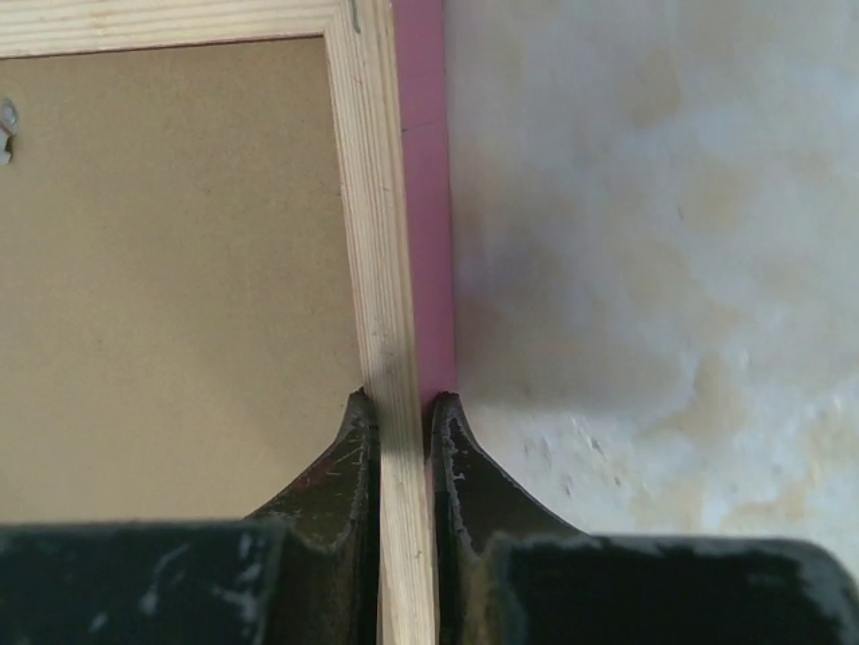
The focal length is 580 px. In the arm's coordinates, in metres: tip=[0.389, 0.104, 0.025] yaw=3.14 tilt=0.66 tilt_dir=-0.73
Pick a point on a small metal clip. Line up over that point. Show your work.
Small metal clip: at (6, 124)
Spot straight below the gripper: (433, 390)
Error right in the picture ≈ -0.170 m
Error up in the picture ≈ 0.058 m
Picture right, in the arm's axes = (cos(yaw), sin(yaw)) = (cos(3.14), sin(3.14)) = (-1.000, 0.002)
Picture up, in the arm's axes = (-sin(yaw), cos(yaw)) = (-0.002, -1.000)
Move = error right * picture right + error up * picture up = -0.170 * (-1.000, 0.002) + 0.058 * (-0.002, -1.000) = (0.170, -0.058) m
Goal = tip + move = (0.389, 0.104) + (0.170, -0.058) = (0.559, 0.046) m
Length of the move = sqrt(0.170^2 + (-0.058)^2) = 0.180 m
Lined up to begin with (within 0.02 m)? 0.180 >= 0.02, so no
